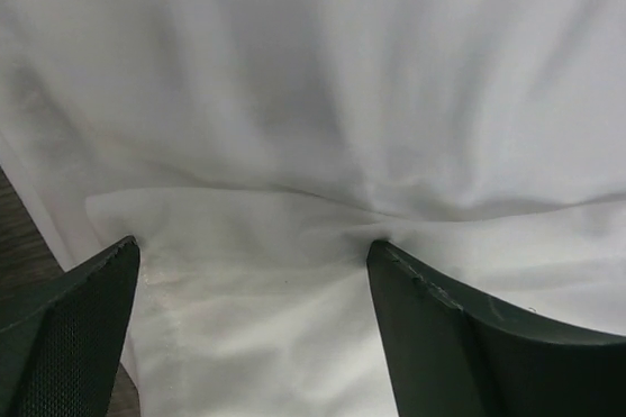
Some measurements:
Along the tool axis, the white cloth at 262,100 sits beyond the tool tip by 2.5 cm.
